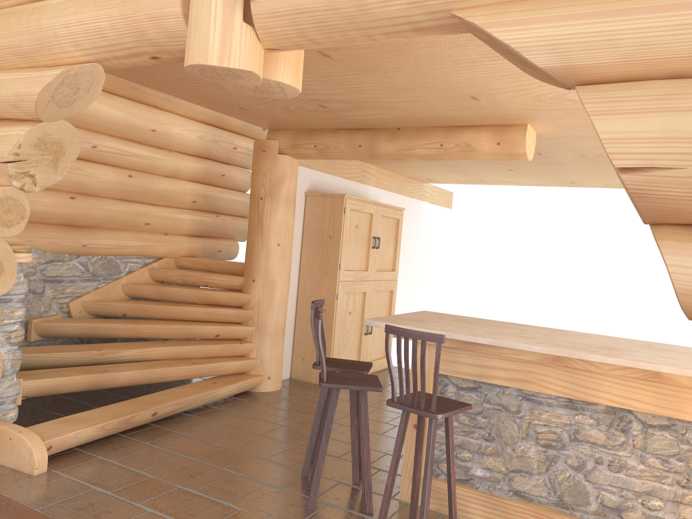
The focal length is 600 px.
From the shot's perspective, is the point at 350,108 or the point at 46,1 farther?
the point at 350,108

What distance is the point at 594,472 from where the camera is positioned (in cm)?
370

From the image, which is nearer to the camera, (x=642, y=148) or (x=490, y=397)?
(x=642, y=148)

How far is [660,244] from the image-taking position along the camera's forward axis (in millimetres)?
2104

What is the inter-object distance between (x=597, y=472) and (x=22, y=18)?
4.57 metres

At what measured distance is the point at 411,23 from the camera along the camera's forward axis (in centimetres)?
263

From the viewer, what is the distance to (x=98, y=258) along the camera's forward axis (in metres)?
6.59

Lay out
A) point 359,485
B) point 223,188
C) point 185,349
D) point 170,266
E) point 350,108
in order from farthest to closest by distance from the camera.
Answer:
point 223,188
point 170,266
point 185,349
point 350,108
point 359,485

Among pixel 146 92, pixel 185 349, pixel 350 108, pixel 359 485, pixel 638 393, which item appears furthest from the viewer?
pixel 146 92

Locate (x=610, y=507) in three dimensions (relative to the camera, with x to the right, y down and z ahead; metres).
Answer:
(1.61, 1.51, 3.65)

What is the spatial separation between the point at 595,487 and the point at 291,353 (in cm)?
461

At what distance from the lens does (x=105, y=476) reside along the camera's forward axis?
167 inches

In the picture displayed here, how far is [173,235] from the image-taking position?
293 inches

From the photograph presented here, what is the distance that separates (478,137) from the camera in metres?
5.75

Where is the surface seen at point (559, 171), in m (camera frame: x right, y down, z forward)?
(2.93, -1.21, 8.21)

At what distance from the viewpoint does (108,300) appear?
6712 millimetres

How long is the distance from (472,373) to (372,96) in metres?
2.43

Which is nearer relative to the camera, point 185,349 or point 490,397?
point 490,397

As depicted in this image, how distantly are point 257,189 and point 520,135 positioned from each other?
3.02 m

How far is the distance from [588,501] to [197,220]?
561cm

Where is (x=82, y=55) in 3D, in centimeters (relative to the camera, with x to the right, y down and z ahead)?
(-161, -124, 365)

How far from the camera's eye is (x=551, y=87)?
4330 mm

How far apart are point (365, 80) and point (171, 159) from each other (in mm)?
3496
